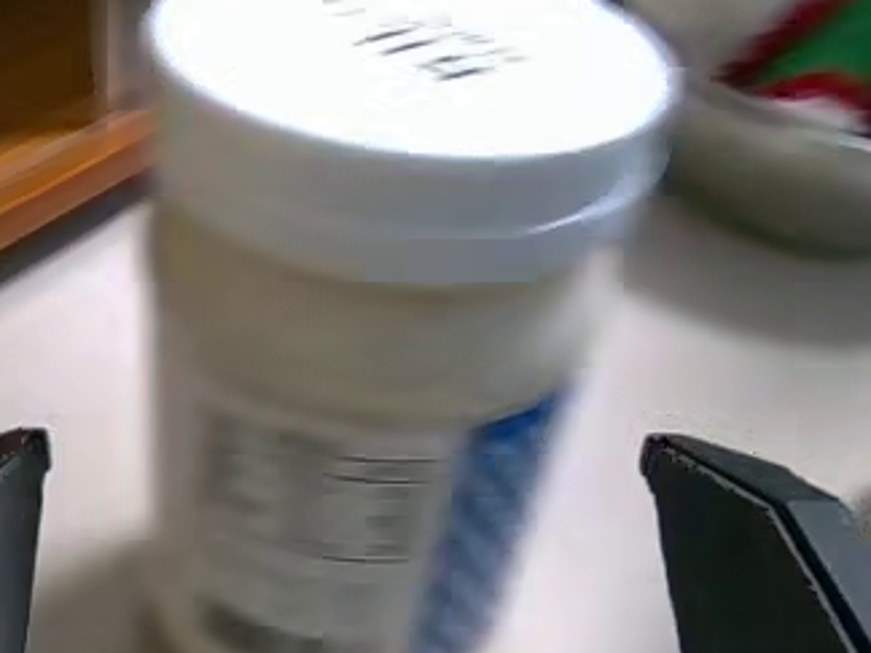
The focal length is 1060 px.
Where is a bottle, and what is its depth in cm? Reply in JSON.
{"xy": [385, 318], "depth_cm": 11.3}
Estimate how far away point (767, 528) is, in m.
0.09
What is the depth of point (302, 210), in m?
0.11
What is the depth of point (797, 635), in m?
0.08
